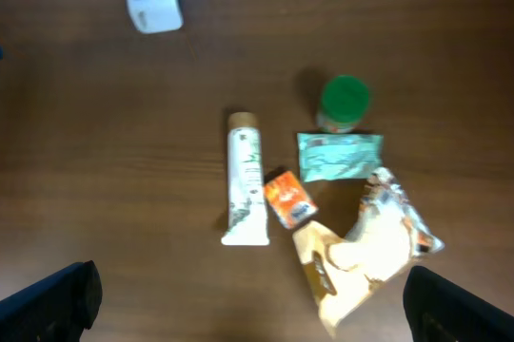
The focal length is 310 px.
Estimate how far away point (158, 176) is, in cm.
53.4
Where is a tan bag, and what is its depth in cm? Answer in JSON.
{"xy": [360, 252], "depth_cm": 40.6}
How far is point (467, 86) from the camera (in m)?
0.521
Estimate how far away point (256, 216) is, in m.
0.454
